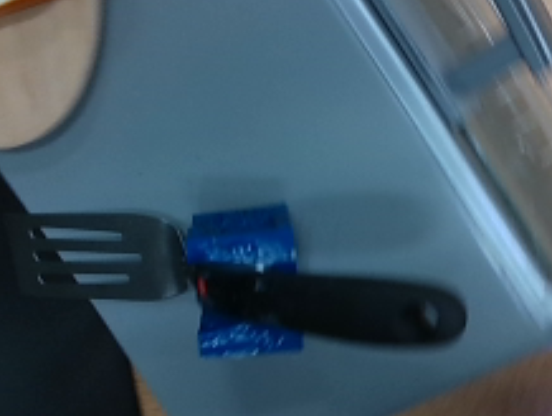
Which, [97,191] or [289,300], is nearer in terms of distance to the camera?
[289,300]

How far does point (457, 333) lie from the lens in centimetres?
25.9

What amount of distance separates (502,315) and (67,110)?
0.659ft

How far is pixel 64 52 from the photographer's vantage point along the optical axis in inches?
12.60

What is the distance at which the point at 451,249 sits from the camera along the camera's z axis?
31.7cm

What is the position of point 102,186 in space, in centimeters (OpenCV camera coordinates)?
(-7.8, -1.0, 35.2)

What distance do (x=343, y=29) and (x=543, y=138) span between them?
16.1cm

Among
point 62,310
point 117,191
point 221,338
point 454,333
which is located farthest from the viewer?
point 62,310

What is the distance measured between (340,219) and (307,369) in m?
0.07

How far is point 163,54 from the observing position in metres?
0.33

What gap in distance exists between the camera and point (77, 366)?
0.61 metres

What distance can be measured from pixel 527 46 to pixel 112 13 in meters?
0.17

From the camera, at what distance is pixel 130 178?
0.35 metres

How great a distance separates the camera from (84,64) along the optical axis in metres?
0.32

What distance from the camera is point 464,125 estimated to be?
308 millimetres

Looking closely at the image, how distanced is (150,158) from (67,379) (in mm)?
319

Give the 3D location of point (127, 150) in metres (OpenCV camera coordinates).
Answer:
(-0.065, -0.025, 0.343)

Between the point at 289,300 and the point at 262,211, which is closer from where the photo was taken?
the point at 289,300

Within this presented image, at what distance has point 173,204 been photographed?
345mm

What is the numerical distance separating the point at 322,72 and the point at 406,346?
0.11m

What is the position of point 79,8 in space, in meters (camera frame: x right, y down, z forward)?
(-0.079, -0.080, 0.312)

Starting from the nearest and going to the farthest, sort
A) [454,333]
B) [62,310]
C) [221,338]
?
[454,333]
[221,338]
[62,310]

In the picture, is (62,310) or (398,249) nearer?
(398,249)
